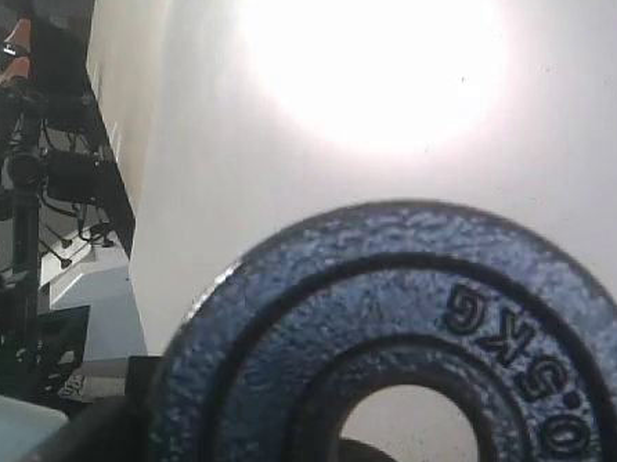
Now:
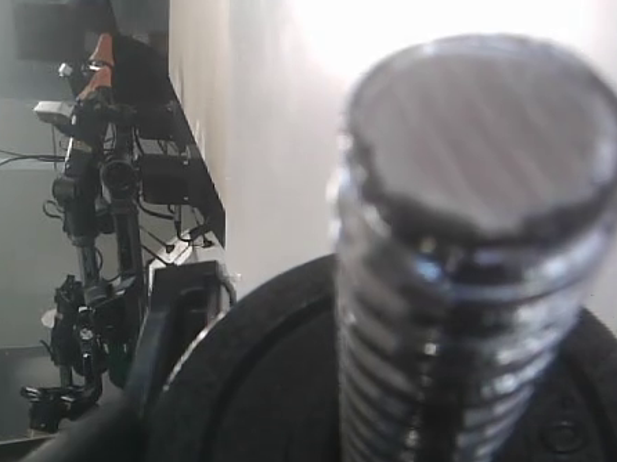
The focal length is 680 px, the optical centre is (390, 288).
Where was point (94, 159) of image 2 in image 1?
[0, 148]
